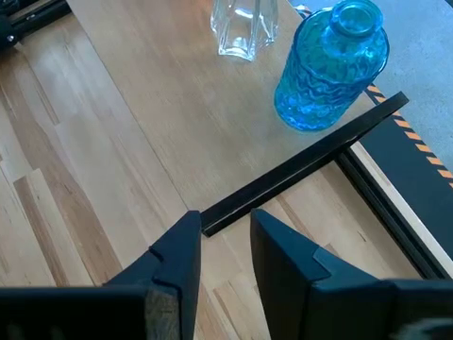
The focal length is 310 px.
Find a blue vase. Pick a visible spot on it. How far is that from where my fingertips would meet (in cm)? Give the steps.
Where the fingertips would meet: at (226, 223), depth ≈ 10.9 cm
Blue vase: at (340, 47), depth ≈ 18.9 cm
Ahead = object depth - fingertip depth = 18.9 - 10.9 = 8.0 cm
Right of the fingertips ≈ 7.9 cm
Down from the fingertips ≈ -9.5 cm
Distance = sqrt(ahead^2 + right^2 + down^2) = sqrt(8.0^2 + 7.9^2 + (-9.5)^2) = 14.7 cm
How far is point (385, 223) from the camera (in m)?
0.391
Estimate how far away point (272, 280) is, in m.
0.082
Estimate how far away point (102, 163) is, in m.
0.443
